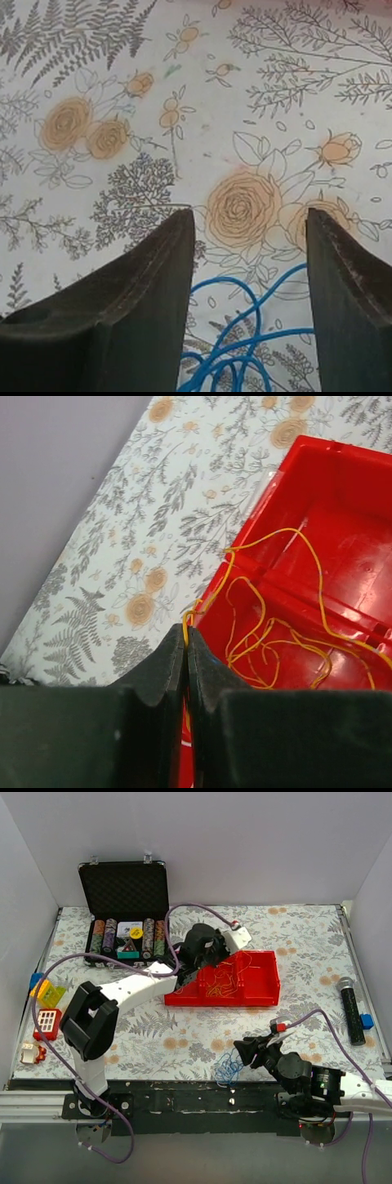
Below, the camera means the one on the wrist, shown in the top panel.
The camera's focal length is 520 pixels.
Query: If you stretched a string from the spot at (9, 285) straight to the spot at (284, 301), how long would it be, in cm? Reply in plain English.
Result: The real-world distance between the spot at (9, 285) and the spot at (284, 301) is approximately 17 centimeters.
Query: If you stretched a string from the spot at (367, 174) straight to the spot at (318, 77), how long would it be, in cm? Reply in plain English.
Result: The real-world distance between the spot at (367, 174) and the spot at (318, 77) is approximately 6 centimeters.
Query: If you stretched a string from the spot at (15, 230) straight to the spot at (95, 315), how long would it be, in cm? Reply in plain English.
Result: The real-world distance between the spot at (15, 230) and the spot at (95, 315) is approximately 26 centimeters.
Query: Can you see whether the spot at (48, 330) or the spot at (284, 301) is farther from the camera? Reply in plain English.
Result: From the camera's viewpoint, the farther of the spot at (48, 330) and the spot at (284, 301) is the spot at (284, 301).
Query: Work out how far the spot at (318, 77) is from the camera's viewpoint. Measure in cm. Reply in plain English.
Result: The camera sees the spot at (318, 77) at a depth of 26 centimeters.
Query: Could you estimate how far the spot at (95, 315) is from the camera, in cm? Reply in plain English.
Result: The z-distance from the camera to the spot at (95, 315) is 8 centimeters.
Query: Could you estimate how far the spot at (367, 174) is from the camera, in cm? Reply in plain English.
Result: The range from the camera to the spot at (367, 174) is 23 centimeters.
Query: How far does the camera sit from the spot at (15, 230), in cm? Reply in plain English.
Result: The range from the camera to the spot at (15, 230) is 32 centimeters.
